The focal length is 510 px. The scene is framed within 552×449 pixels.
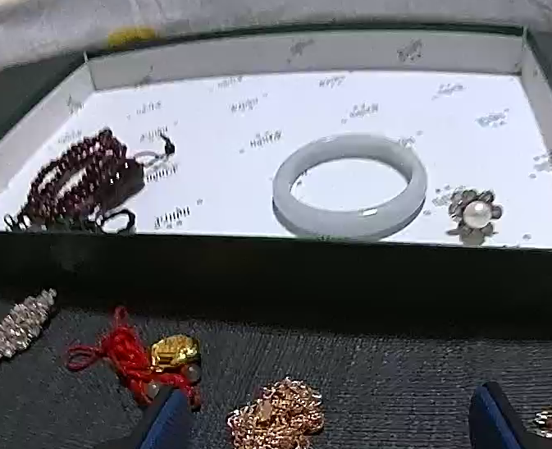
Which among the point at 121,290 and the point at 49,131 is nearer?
the point at 121,290

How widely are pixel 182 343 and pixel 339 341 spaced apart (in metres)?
0.055

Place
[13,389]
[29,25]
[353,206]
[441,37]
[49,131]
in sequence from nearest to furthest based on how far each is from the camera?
1. [13,389]
2. [353,206]
3. [441,37]
4. [49,131]
5. [29,25]

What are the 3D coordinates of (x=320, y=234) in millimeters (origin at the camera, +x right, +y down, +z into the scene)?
(18, 4, 206)

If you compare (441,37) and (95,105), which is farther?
(95,105)

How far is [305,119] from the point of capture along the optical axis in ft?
0.941

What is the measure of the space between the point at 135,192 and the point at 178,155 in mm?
36

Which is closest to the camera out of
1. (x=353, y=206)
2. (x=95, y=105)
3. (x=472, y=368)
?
(x=472, y=368)

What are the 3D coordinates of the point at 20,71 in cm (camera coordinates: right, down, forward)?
(-32.8, -19.8, 56.8)

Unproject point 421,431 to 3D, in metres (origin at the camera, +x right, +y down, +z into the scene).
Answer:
(0.043, 0.062, 0.139)

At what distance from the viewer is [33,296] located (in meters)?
0.214

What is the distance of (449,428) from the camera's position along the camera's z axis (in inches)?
5.41

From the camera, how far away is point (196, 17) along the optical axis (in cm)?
54.2

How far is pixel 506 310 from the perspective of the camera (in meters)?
0.158

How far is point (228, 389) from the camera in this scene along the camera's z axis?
16.3 cm

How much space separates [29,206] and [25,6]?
20.67 inches

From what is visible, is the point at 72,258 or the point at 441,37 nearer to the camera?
the point at 72,258

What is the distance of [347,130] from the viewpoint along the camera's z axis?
270 millimetres

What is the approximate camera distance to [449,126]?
0.258 metres

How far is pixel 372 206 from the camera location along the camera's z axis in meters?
0.218

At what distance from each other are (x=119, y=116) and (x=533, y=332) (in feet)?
0.958

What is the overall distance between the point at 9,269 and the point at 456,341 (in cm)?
19.4

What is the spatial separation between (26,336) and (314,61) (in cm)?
24.6
